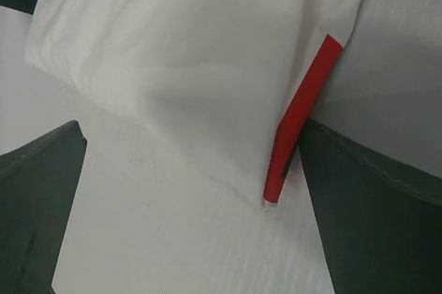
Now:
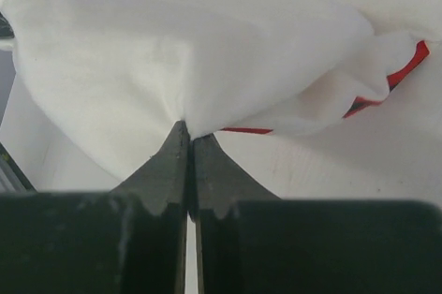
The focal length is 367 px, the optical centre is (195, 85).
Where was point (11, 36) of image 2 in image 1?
moved
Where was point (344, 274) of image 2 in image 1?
on the gripper
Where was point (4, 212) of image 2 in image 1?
on the gripper
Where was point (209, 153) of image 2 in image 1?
on the gripper
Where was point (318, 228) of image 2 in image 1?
on the gripper
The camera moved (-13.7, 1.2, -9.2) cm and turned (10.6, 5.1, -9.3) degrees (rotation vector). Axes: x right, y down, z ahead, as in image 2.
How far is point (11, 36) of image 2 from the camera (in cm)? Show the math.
In image 1: it moved, so can't triangulate
Depth by eye ~ 25.8 cm
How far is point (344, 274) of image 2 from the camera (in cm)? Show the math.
In image 1: it moves with the camera, so can't triangulate
Depth by eye ~ 2.9 cm
